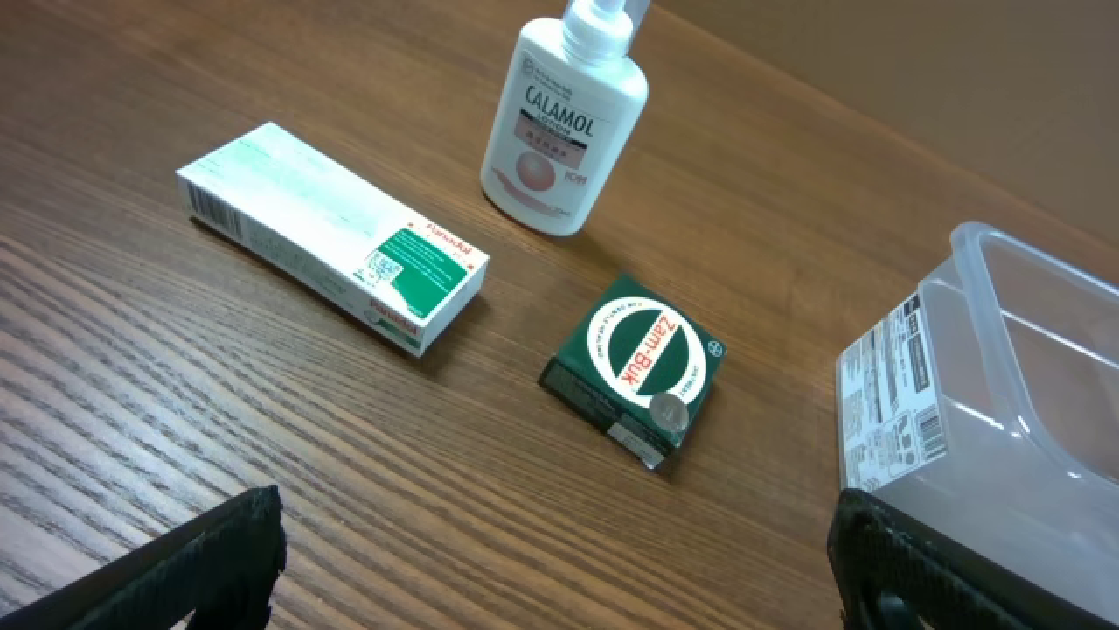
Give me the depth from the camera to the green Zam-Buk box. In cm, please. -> 24.0 cm
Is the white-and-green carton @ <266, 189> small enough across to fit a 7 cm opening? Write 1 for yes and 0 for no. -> 1
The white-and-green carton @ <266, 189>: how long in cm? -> 12.2 cm
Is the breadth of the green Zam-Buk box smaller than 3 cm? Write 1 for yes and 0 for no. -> 0
